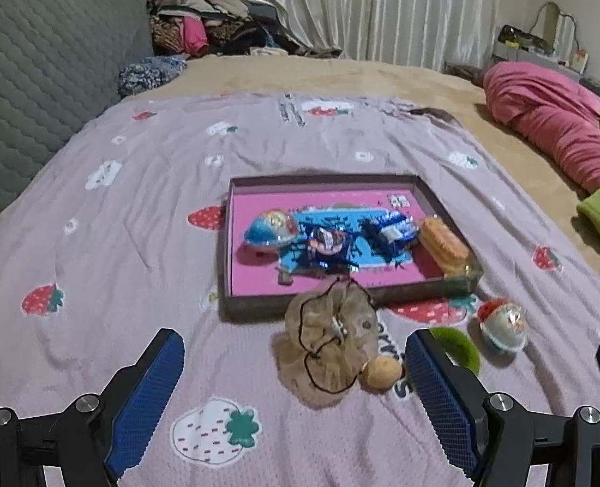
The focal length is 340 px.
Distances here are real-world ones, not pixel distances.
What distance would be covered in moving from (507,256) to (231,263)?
0.383 meters

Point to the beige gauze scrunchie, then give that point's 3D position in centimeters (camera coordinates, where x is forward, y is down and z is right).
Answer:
[331, 341], at (29.3, 8.8, 2.8)

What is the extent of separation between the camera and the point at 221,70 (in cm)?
123.3

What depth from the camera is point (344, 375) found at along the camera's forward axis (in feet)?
0.906

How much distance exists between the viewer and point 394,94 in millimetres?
1028

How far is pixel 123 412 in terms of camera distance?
0.068 m

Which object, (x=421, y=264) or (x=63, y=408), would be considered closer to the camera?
(x=63, y=408)

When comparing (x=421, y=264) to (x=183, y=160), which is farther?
(x=183, y=160)

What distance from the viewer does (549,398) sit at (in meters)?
0.250

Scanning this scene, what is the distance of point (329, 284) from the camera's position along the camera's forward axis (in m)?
0.308

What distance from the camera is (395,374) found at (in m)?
0.276

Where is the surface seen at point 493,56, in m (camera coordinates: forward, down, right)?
(2.430, -1.752, 1.821)

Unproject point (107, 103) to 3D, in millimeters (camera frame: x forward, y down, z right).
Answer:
(939, -476, -654)

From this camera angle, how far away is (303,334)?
28.9 centimetres

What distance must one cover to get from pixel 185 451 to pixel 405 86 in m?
1.286

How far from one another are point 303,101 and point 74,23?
0.782 metres

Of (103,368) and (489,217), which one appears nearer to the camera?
(103,368)

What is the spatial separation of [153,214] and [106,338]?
217mm
